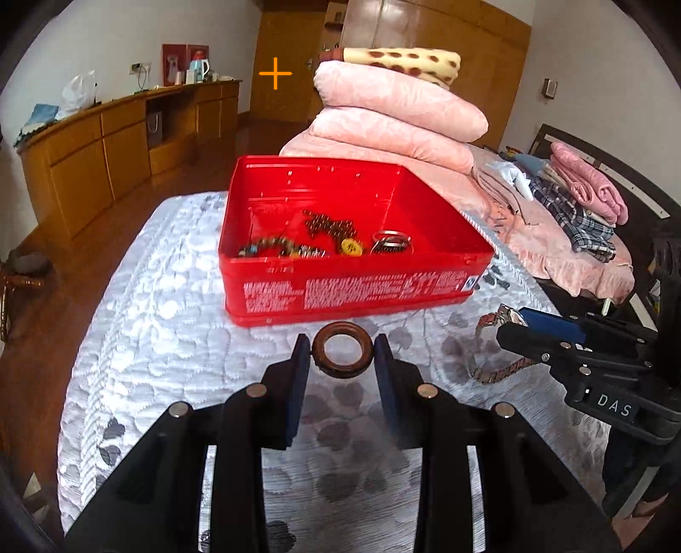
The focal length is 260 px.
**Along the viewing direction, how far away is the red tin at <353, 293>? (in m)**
0.204 meters

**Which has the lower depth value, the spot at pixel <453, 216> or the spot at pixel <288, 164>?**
the spot at pixel <453, 216>

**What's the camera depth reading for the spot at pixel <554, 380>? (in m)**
0.200 meters

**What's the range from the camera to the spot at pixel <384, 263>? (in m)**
0.190 meters

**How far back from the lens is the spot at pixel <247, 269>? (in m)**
0.161 meters

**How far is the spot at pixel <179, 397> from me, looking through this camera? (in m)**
0.144 meters

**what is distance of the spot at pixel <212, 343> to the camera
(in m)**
0.183 meters

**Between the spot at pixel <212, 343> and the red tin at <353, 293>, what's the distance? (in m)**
0.119 meters

